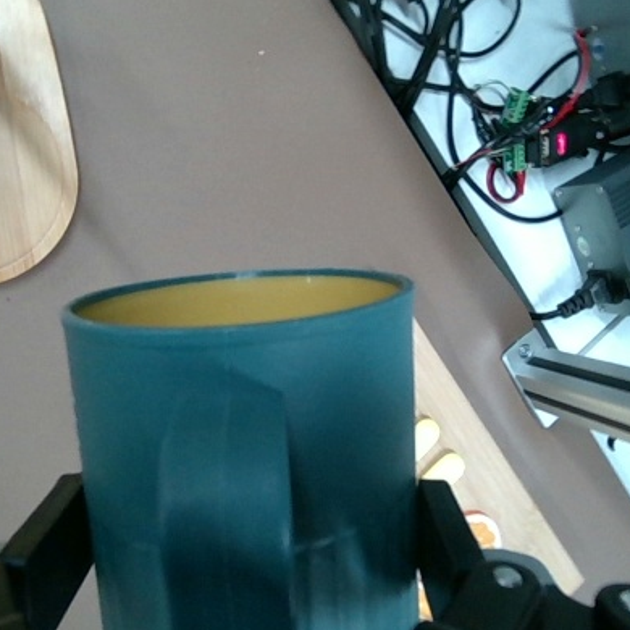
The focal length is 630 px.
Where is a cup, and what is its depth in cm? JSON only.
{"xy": [244, 399], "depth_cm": 10.4}
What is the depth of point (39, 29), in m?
0.388
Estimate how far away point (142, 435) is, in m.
0.109
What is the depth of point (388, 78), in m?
0.474
